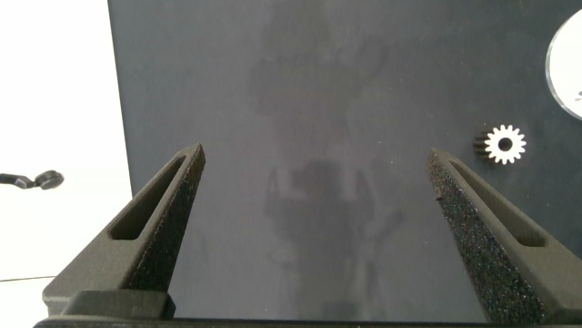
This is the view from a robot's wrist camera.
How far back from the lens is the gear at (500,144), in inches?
Roughly 13in

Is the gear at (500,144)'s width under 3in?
Yes

